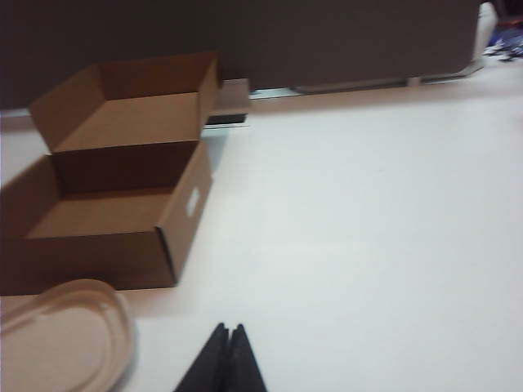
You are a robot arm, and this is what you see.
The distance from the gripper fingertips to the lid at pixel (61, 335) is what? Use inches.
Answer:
10.0
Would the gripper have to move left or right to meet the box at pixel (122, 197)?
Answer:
left
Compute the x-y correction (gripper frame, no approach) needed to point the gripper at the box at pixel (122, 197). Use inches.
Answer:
7.1 left / 6.7 down
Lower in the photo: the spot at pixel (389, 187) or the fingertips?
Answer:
the fingertips
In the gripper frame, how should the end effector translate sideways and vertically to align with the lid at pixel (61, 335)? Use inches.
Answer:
6.0 left / 6.4 down
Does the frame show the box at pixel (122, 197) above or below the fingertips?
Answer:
above
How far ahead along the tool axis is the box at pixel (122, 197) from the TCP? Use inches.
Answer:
13.3
